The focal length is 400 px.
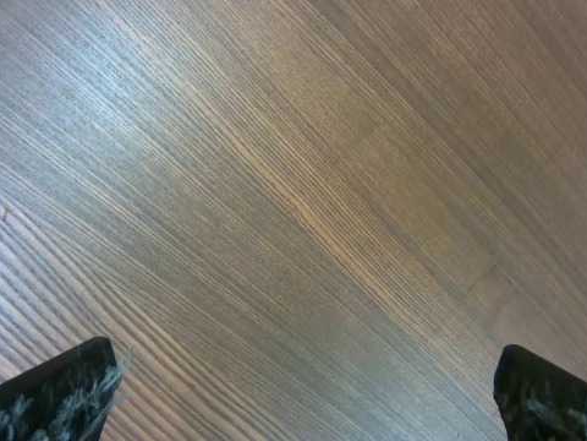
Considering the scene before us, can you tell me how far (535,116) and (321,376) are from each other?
0.299 metres

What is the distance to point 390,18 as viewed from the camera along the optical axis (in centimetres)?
31.5

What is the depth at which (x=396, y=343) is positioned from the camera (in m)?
0.326

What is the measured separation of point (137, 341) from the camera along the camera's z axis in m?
0.277

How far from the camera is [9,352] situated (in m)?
0.259

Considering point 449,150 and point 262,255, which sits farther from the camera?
point 449,150

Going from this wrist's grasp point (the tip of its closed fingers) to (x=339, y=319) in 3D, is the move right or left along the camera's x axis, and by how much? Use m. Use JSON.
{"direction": "right", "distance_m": 0.033}

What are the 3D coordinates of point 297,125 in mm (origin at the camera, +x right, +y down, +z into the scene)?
(3, -71, 300)

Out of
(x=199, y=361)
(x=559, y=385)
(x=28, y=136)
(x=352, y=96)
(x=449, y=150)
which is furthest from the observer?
(x=449, y=150)

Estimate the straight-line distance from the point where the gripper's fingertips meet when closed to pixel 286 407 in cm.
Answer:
23.7

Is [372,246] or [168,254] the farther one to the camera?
[372,246]

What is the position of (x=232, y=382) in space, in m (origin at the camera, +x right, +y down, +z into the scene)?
(-0.044, 0.120, 0.294)

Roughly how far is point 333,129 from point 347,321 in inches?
5.97

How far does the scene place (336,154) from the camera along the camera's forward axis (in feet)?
1.009

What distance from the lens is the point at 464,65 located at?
333 millimetres

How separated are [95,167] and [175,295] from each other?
10.1 centimetres

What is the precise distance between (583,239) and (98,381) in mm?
433

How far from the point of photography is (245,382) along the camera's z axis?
0.296m

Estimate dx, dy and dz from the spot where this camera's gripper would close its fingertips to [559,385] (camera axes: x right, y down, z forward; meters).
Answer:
(0.046, -0.003, -0.024)

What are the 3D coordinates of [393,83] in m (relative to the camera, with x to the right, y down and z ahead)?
(0.081, -0.110, 0.317)

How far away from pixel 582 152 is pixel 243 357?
36.5 centimetres

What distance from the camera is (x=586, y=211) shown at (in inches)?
14.64

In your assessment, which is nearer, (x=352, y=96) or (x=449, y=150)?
(x=352, y=96)

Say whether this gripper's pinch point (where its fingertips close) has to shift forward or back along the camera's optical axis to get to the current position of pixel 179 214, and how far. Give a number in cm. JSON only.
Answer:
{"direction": "forward", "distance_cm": 18.6}

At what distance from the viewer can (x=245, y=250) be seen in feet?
0.961

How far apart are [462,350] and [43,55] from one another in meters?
0.388

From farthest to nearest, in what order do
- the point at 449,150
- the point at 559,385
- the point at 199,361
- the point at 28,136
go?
the point at 449,150, the point at 199,361, the point at 28,136, the point at 559,385
